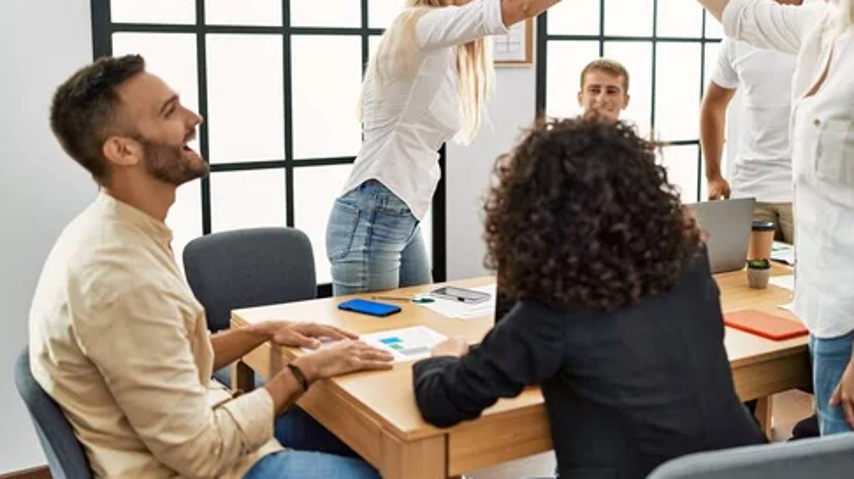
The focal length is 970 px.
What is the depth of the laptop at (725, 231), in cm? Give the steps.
Opposite edges: (720, 200), (720, 273)
Actual size ≈ 20.7 cm
Apparent size = 273 - 200 = 73 px
Depth = focal length * actual size / apparent size = 970 * 20.7 / 73 = 275.1 cm
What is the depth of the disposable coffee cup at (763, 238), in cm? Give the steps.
Opposite edges: (764, 220), (759, 260)
Actual size ≈ 12.0 cm
Apparent size = sqrt((764 - 759)^2 + (260 - 220)^2) = 40 px
Depth = focal length * actual size / apparent size = 970 * 12.0 / 40 = 291.0 cm
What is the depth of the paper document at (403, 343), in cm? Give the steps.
Opposite edges: (360, 337), (446, 338)
Actual size ≈ 18.8 cm
Apparent size = sqrt((446 - 360)^2 + (338 - 337)^2) = 86 px
Depth = focal length * actual size / apparent size = 970 * 18.8 / 86 = 212.0 cm
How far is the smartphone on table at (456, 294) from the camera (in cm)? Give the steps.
Opposite edges: (430, 291), (489, 300)
Actual size ≈ 15.7 cm
Apparent size = sqrt((489 - 430)^2 + (300 - 291)^2) = 60 px
Depth = focal length * actual size / apparent size = 970 * 15.7 / 60 = 253.8 cm
